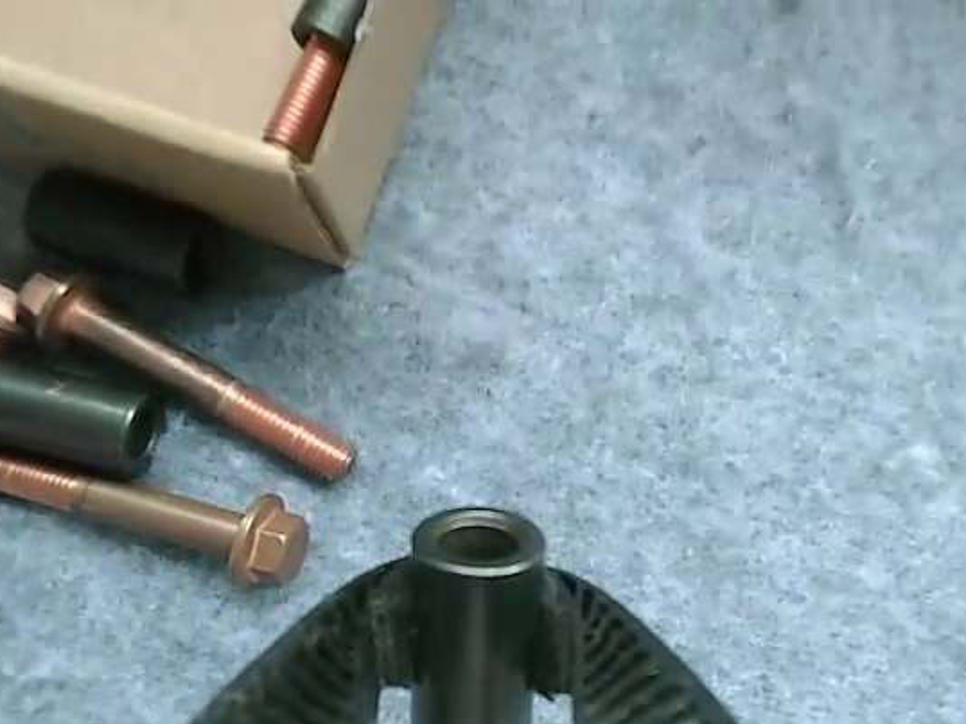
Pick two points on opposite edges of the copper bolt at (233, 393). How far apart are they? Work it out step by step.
Real size: about 7.4 cm
Edge pixels: (20, 290), (355, 452)
Size in pixels = sqrt((355 - 20)^2 + (452 - 290)^2) = 372 px
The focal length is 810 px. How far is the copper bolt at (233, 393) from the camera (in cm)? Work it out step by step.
Distance from the camera = focal length * real size / size in pixels = 810 * 7.4 / 372 = 16.1 cm
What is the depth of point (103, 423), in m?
0.162
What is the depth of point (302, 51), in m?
0.183
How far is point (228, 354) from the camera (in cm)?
17.9
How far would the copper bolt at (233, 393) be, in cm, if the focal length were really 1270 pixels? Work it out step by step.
Distance from the camera = focal length * real size / size in pixels = 1270 * 7.4 / 372 = 25.3 cm
